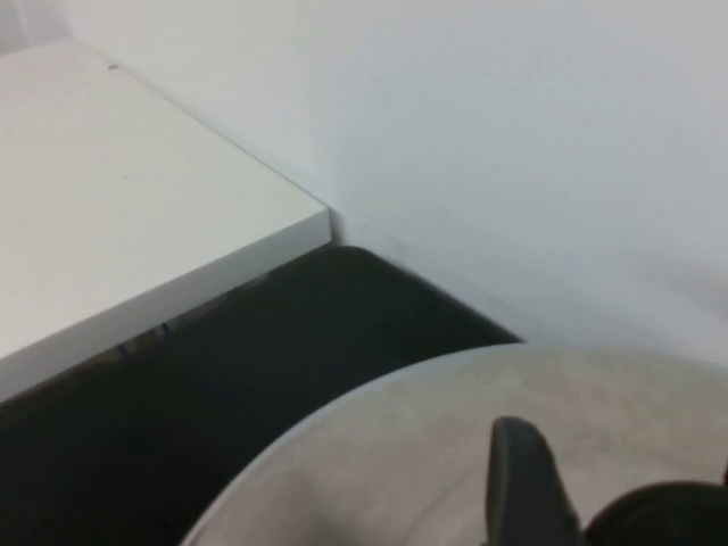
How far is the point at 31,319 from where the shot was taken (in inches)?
17.19

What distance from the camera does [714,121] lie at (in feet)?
0.867

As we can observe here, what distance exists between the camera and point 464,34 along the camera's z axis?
1.115 feet

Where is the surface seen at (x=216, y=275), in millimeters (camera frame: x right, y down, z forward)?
(-101, -8, 478)

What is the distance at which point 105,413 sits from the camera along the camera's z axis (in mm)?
377

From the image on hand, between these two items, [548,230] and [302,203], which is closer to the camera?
[548,230]

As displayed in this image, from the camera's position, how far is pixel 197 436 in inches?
14.20

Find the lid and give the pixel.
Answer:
(398, 478)

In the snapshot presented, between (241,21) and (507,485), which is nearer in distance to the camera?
(507,485)

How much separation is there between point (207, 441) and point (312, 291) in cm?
12.7

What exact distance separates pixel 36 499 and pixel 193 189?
284 millimetres

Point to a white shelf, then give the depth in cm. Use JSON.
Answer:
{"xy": [115, 226], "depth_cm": 51.5}

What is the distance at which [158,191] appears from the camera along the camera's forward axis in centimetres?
55.3

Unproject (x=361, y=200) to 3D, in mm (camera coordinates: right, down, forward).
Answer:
(0, -61, 483)

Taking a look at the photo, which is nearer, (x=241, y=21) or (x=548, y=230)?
(x=548, y=230)

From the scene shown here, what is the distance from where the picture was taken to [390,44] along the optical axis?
38.2 cm

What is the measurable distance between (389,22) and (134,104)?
0.393 metres

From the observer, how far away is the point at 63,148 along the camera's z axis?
2.021ft

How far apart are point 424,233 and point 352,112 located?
9.1cm
